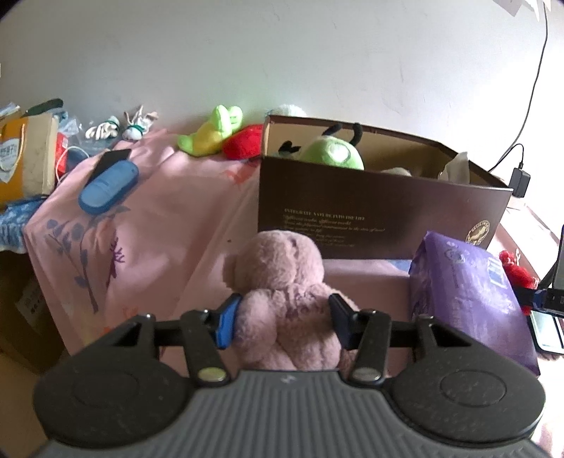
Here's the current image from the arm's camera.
1. Camera distance of point (199,251)? In centimetres, please.
29.2
2. Farther one, the blue case at (108,185) or point (457,89)?
point (457,89)
3. From the viewpoint of this shot, is the pink cloth at (169,218) under 16 cm away? Reply YES or NO.
NO.
4. How far back from point (222,251) is point (344,80) along the optical axis? In centimetres, please.
28.8
5. Does the dark phone at (113,157) lie farther from the camera than point (381,354)? Reply YES or NO.
YES.
6. How far apart, point to point, are the pink cloth at (169,218) and the dark phone at (113,157)? In centimetres, please.
29.0
7. What distance separates point (275,40) from the camera? In centimetres, please.
51.2
